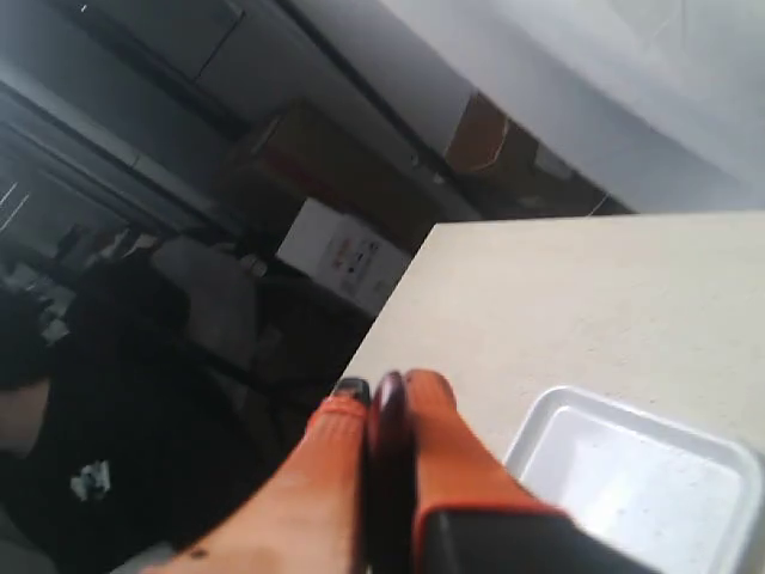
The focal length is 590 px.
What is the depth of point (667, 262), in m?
0.513
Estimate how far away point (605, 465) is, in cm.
43.5
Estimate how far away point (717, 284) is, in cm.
46.0
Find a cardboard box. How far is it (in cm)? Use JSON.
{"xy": [328, 244], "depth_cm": 156.8}
